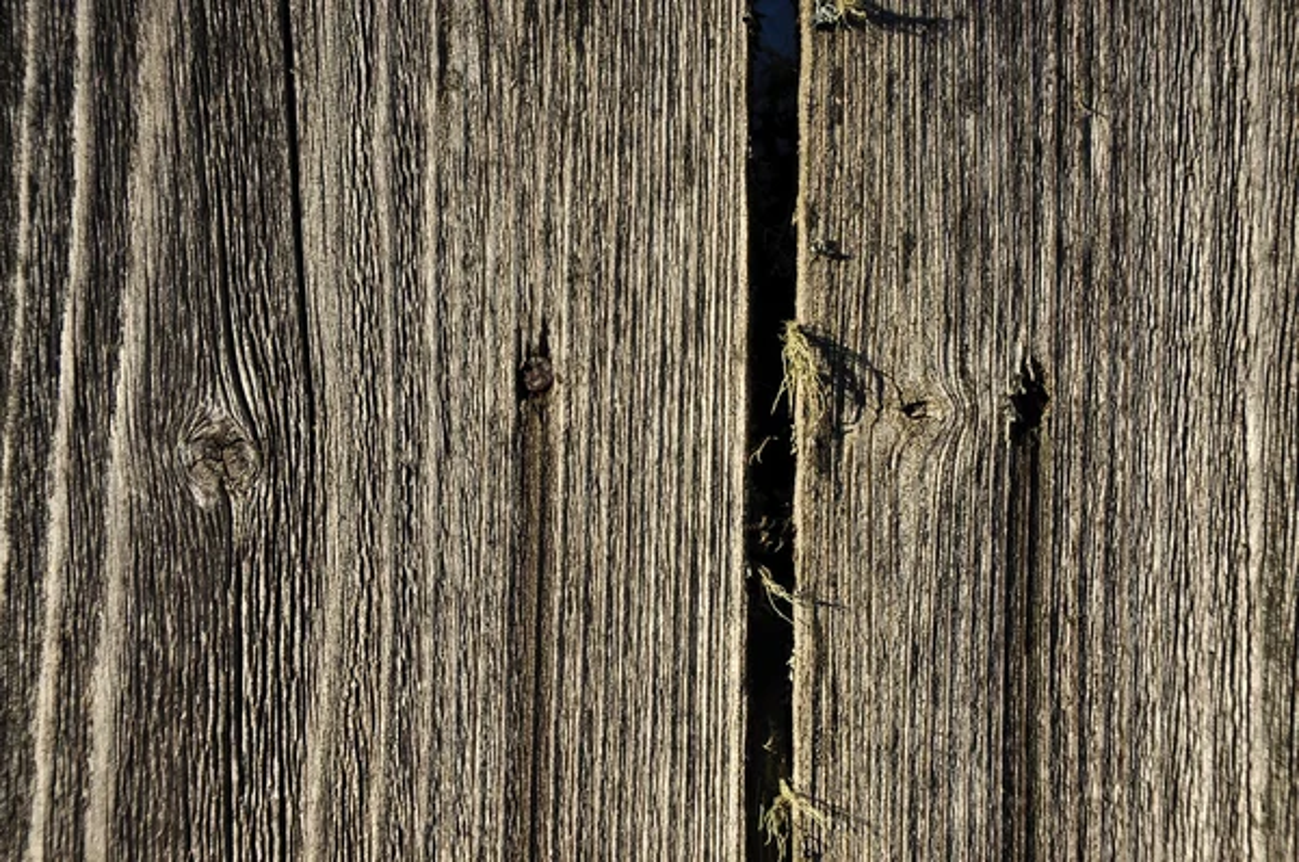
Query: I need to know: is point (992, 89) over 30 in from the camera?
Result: nope
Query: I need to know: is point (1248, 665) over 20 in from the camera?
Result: nope
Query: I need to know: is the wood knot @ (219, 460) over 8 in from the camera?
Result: yep
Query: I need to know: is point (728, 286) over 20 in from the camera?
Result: nope
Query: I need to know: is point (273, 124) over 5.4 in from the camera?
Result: yep
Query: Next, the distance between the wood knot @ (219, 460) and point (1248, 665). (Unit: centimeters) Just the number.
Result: 22.1
